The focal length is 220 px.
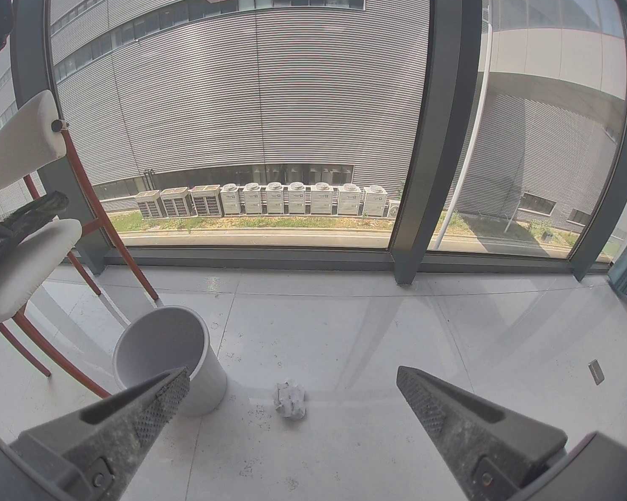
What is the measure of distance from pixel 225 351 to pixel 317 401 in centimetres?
21.1

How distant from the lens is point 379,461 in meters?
0.255

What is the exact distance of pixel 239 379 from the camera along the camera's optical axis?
14.16 inches

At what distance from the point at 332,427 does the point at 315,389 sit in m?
0.075

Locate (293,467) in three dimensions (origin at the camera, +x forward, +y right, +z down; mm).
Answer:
(245, -23, 331)

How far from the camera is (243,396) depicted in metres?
0.333

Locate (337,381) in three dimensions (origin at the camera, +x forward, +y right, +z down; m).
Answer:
(0.371, 0.049, 0.244)

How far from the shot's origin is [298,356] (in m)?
0.412

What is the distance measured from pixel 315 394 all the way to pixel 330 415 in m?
0.047

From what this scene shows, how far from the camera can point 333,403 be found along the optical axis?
33.8cm

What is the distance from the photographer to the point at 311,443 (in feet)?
0.914

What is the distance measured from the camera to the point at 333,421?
311 mm

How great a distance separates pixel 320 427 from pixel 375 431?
0.318ft

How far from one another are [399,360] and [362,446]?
187mm

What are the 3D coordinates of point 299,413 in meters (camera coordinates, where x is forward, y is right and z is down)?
(0.308, -0.018, 0.268)

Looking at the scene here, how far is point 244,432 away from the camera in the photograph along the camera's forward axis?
281 mm

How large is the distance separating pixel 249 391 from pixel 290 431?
10.5cm

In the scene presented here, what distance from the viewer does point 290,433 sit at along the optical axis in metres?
0.289
